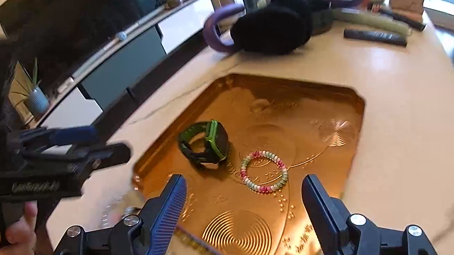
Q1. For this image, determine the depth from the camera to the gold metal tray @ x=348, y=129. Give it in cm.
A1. roughly 24.1 cm

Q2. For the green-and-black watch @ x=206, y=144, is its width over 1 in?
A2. yes

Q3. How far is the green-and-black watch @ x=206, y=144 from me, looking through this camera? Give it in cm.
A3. roughly 23.9 cm

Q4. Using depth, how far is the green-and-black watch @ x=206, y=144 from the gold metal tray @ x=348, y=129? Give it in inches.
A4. roughly 6.8 in

